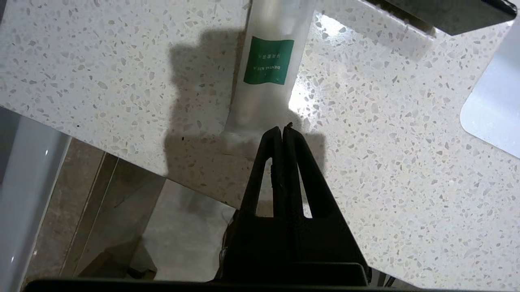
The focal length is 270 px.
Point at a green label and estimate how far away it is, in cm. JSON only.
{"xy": [269, 61], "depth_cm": 15.7}
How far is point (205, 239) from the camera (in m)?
1.11
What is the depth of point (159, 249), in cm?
113.9
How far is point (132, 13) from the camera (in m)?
0.18
